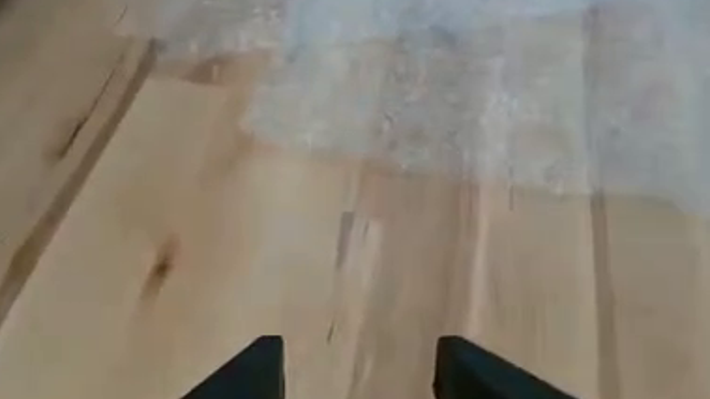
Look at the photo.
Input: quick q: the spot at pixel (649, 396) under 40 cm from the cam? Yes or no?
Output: yes
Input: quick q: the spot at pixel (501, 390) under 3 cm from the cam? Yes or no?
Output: no
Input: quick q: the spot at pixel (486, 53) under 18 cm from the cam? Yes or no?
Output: no
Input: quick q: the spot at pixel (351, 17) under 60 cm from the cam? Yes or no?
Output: yes
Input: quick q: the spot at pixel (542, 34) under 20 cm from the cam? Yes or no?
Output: no
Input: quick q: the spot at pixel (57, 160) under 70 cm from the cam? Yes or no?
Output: yes
